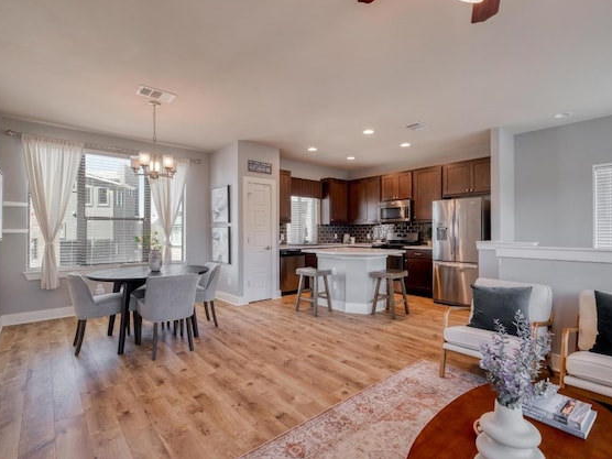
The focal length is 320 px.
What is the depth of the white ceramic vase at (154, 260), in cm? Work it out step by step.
Endpoints: (155, 248), (155, 272)
True span ~ 28.1 cm
Span in the image = 272 - 248 = 24 px
Depth = focal length * true span / span in the image = 320 * 28.1 / 24 = 374.7 cm
